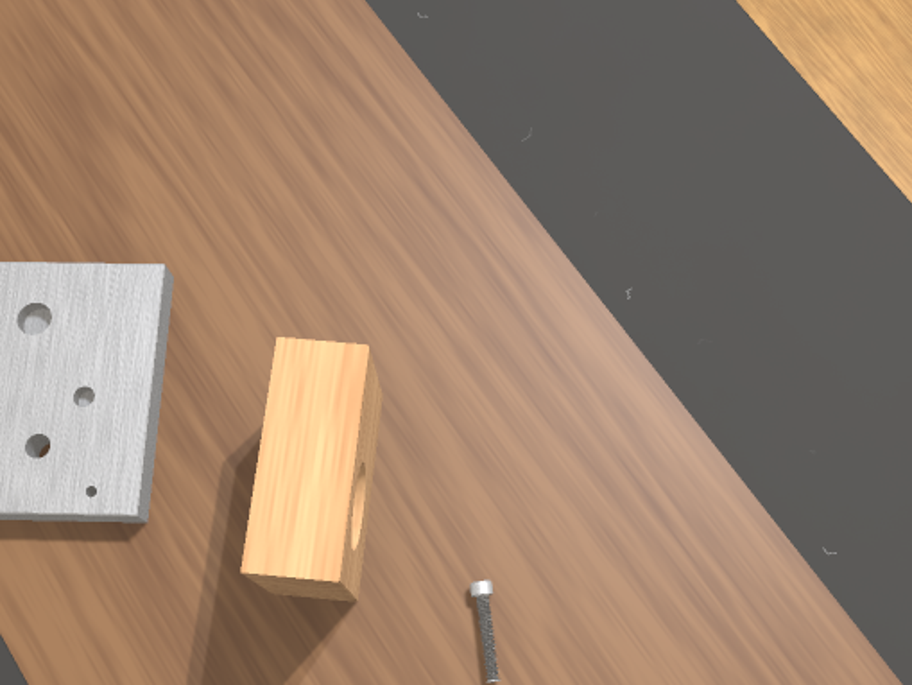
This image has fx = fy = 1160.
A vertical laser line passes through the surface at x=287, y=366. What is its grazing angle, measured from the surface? 90°.
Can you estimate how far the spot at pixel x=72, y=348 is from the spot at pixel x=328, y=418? 11.6 cm.
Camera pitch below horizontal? 72°.
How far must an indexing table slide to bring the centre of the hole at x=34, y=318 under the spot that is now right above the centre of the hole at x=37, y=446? 4.8 cm.
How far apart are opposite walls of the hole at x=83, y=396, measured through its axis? 0.8 cm.
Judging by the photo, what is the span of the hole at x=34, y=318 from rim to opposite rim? 1.3 cm.
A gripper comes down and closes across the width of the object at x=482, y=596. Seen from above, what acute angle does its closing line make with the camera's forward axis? 83°.
